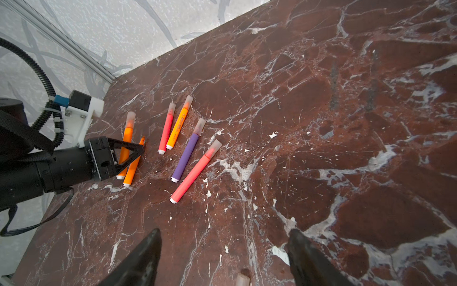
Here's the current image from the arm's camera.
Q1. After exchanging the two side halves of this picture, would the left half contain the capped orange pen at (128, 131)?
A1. no

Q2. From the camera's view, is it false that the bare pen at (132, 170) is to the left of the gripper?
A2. no

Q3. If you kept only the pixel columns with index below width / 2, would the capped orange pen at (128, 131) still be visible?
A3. yes

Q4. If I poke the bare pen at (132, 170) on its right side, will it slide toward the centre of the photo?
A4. no

